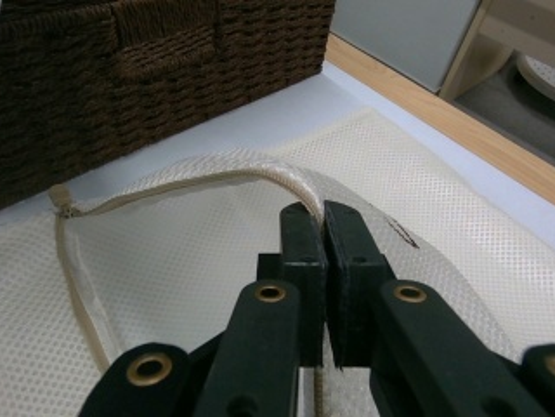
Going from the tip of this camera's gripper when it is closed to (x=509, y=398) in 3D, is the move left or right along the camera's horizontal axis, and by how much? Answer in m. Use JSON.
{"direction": "right", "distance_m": 0.018}

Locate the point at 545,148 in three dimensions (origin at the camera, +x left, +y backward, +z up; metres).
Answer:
(-0.984, -1.358, 0.220)

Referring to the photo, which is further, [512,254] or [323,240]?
[512,254]

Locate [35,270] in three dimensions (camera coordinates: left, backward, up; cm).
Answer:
(15.2, -23.8, -3.9)

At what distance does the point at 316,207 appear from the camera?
0.374 feet

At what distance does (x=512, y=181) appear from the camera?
347mm

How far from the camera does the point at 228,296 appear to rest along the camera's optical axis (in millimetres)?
239

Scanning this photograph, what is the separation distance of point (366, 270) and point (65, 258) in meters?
0.232

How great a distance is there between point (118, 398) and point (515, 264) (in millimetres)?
295

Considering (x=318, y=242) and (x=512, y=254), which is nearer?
(x=318, y=242)

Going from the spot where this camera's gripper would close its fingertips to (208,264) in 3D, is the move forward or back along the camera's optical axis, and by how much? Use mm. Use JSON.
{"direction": "forward", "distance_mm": 138}

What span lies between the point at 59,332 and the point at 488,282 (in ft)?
0.919

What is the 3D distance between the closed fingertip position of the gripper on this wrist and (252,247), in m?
0.153

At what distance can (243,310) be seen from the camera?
0.065m

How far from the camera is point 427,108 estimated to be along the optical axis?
0.434 metres

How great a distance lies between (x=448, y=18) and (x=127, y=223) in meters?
1.381

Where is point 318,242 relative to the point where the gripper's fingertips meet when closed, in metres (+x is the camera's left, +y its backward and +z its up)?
(0.001, 0.024, -0.002)

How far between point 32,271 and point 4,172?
0.243ft

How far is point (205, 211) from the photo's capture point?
276 millimetres

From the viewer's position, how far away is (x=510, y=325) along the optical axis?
9.62 inches

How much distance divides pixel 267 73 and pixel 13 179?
9.20 inches

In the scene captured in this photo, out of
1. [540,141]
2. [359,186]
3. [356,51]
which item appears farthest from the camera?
[540,141]

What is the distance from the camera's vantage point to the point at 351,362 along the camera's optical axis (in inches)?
3.05

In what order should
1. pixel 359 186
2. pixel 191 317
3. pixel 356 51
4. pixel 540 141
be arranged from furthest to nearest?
pixel 540 141, pixel 356 51, pixel 359 186, pixel 191 317

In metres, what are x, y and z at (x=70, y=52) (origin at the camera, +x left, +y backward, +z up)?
(0.130, -0.238, 0.098)

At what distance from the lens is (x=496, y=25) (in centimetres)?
119.9

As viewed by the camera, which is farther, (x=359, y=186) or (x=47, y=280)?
(x=359, y=186)
